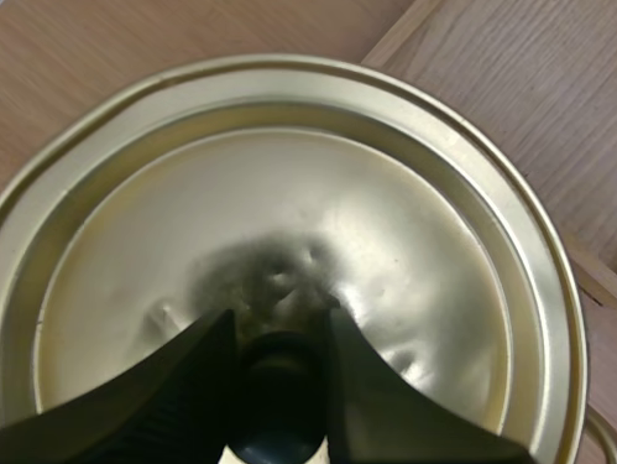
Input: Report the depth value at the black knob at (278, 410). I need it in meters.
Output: 0.120 m.
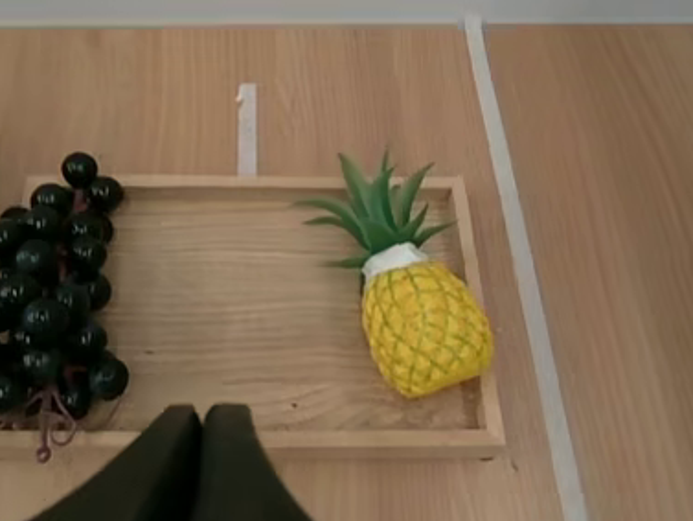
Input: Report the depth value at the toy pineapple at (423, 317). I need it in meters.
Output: 0.342 m.
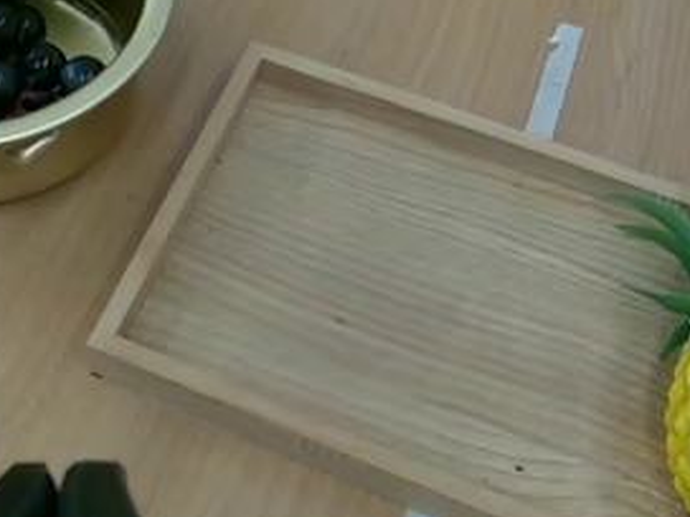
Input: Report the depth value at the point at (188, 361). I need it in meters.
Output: 0.366 m.
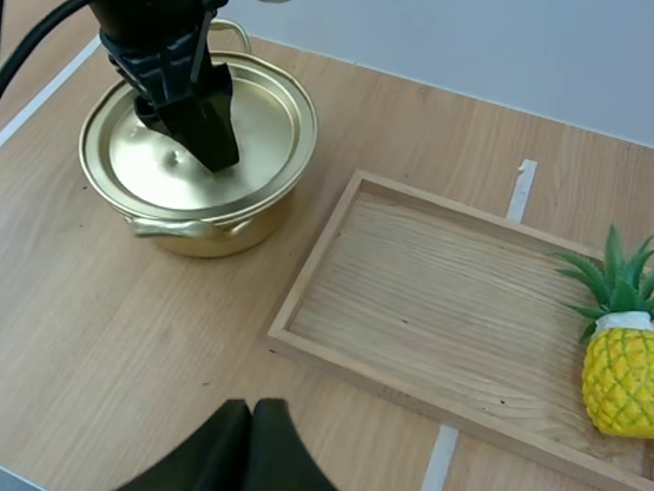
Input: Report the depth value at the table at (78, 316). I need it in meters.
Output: 0.385 m.
